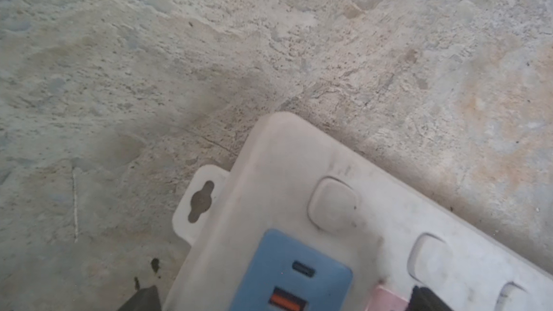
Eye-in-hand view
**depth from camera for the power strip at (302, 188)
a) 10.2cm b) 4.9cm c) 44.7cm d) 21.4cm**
a

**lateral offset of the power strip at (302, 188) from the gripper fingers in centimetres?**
right by 0.6cm

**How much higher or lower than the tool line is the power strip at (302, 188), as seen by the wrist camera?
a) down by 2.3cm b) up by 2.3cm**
b

